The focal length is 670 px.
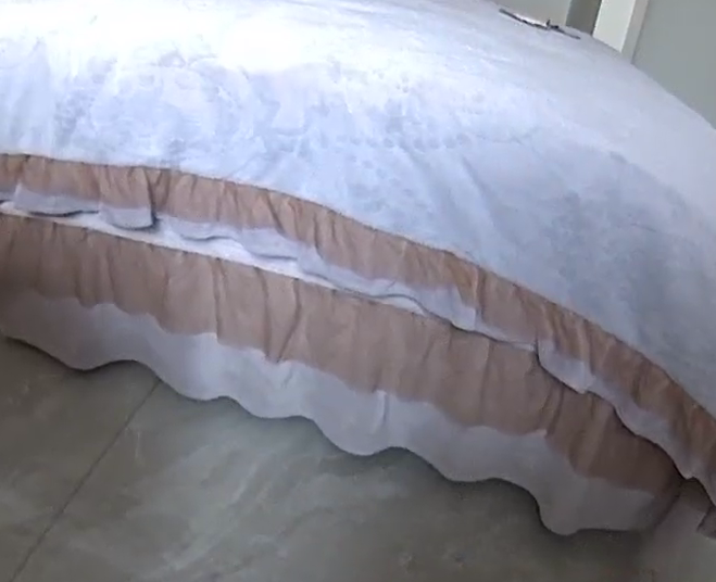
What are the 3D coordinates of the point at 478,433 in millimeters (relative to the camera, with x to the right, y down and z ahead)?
(140, 158, 750)

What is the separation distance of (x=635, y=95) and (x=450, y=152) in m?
0.47

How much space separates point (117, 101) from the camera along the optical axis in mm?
669

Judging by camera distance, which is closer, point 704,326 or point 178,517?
point 704,326

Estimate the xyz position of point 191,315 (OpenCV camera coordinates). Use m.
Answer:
(-0.195, 0.026, 0.778)

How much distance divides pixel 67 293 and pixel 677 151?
743 millimetres

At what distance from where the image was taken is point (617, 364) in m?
0.64

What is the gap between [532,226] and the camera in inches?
24.42

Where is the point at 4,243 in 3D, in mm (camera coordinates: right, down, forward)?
(-449, -82, 789)

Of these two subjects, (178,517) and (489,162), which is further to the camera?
(178,517)

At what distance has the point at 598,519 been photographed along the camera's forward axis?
2.442 ft

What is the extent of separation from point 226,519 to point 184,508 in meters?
0.05

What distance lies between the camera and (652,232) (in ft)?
1.92

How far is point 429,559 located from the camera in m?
0.71

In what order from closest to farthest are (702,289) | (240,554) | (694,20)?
1. (702,289)
2. (240,554)
3. (694,20)

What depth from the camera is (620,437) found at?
673 millimetres

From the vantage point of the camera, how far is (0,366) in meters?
0.84

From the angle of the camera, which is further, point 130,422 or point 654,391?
point 130,422

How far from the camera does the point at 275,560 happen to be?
2.191 ft

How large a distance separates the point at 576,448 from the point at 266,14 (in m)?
0.58

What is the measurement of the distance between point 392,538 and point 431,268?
312 mm

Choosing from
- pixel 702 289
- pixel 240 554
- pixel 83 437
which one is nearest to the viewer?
pixel 702 289

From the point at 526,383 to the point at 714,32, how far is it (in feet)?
11.43
